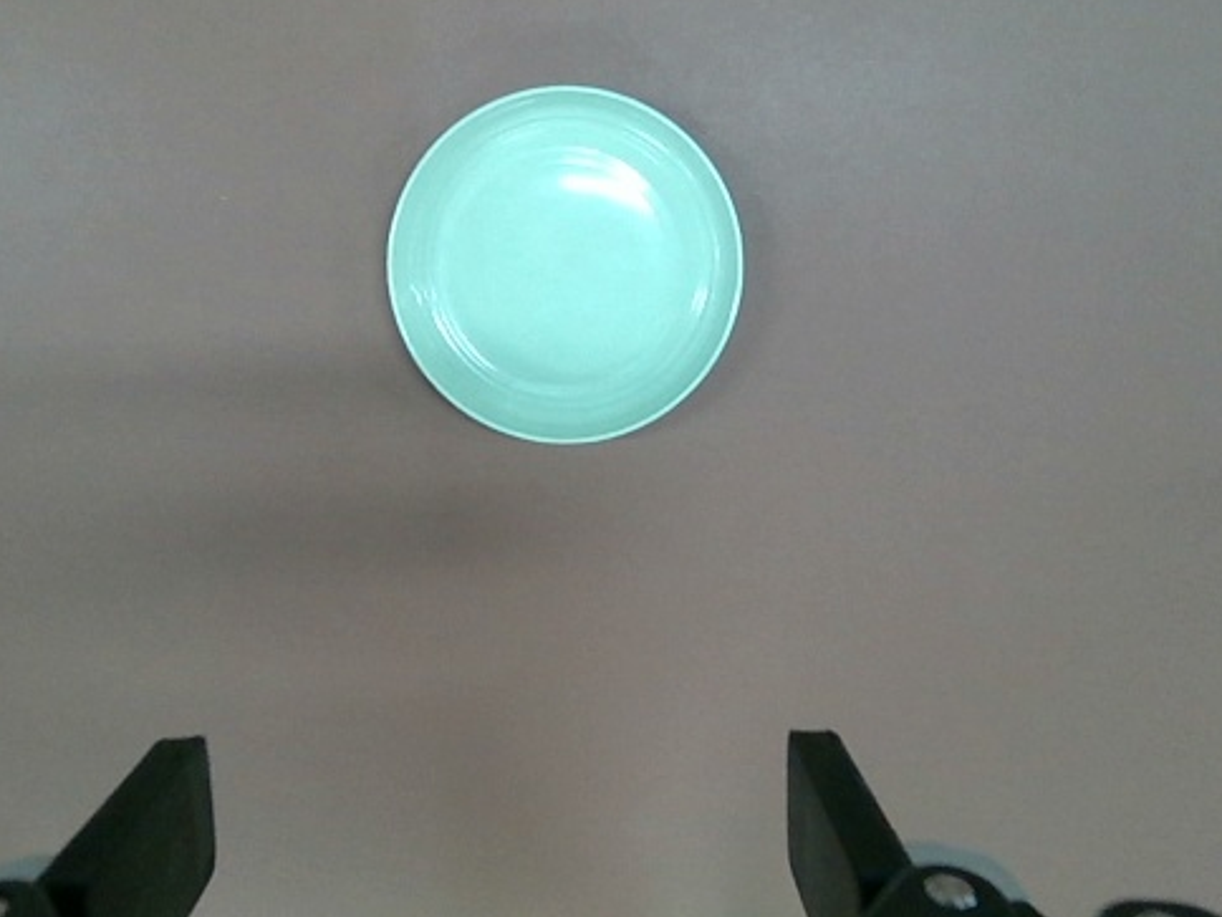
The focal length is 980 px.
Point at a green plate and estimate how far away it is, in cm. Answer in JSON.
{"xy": [566, 241], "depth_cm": 55.8}
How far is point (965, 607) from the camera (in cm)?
59.3
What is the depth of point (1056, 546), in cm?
58.4
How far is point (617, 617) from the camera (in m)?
0.603
